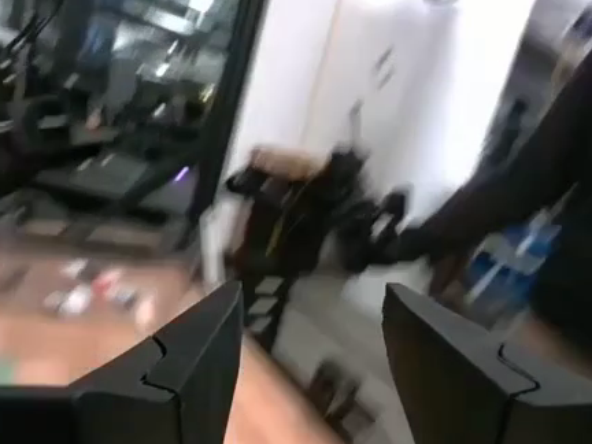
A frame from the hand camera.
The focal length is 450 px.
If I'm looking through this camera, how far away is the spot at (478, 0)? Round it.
330 centimetres
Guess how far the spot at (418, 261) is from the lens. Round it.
72 centimetres
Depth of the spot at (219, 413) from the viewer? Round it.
8 centimetres
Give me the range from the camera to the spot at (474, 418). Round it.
7 centimetres
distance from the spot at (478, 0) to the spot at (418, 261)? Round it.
327 centimetres
